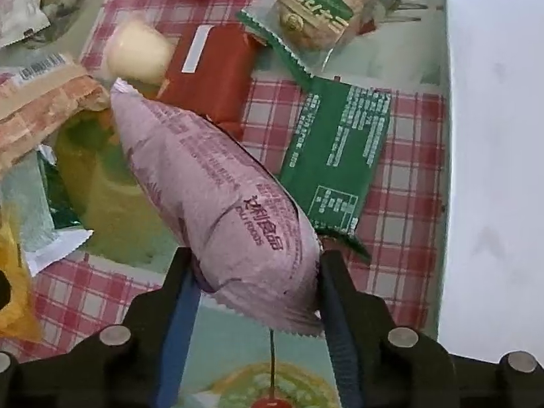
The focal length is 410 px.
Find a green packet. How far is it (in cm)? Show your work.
Location: (343, 123)
Opposite edges: (284, 160), (373, 172)
Span in pixels = √((373 − 284)² + (172 − 160)²) = 90 px
Actual span ≈ 4.0 cm
Distance from the camera = focal length × actual span / span in pixels = 410 × 4.0 / 90 = 18.2 cm
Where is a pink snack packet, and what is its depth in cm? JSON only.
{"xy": [255, 246], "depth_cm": 9.5}
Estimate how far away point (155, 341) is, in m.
0.072
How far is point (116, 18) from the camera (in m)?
0.286
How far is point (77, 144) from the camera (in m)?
0.250
